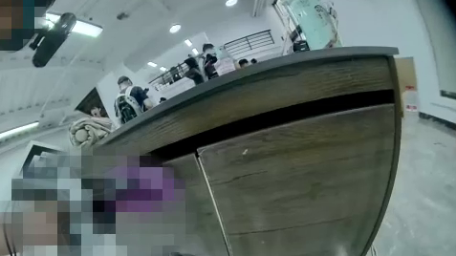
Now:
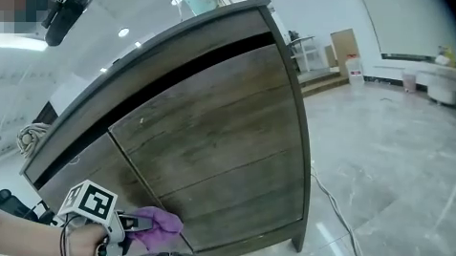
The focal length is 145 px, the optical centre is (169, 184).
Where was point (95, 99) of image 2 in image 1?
[189, 110]
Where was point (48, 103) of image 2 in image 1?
[94, 89]
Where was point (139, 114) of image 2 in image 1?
[244, 143]
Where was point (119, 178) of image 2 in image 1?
[191, 205]
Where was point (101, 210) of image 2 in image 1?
out of view
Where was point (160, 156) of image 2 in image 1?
[251, 195]
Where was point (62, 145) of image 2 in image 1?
[128, 153]
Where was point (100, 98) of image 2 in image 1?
[198, 111]
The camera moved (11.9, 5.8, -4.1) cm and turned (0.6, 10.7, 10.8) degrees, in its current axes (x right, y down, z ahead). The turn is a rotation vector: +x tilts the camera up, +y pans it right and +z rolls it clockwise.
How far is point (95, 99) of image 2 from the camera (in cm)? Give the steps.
Match in image 1: (189, 110)
Lens distortion: too large to triangulate
Depth by eye ~ 24.7 cm
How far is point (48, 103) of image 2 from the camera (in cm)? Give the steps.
Match in image 1: (94, 89)
Lens distortion: too large to triangulate
Depth by eye ~ 286.8 cm
